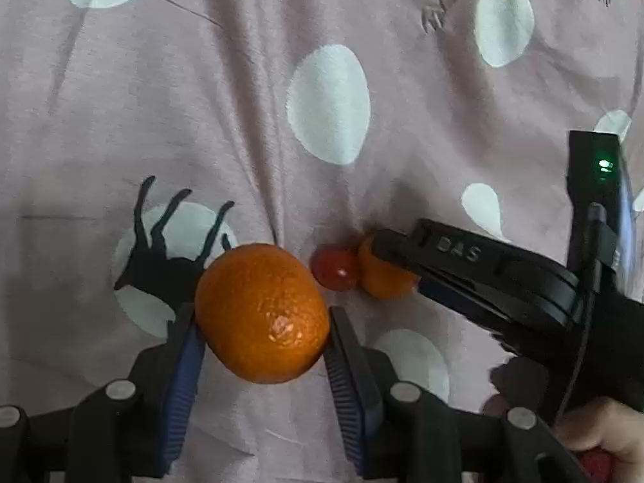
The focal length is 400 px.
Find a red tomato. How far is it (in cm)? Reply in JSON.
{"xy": [336, 265], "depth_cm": 24.7}
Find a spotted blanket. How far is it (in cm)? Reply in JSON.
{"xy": [332, 18], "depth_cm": 21.7}
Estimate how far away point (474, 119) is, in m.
0.283
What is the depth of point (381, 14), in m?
0.237
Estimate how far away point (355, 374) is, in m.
0.085
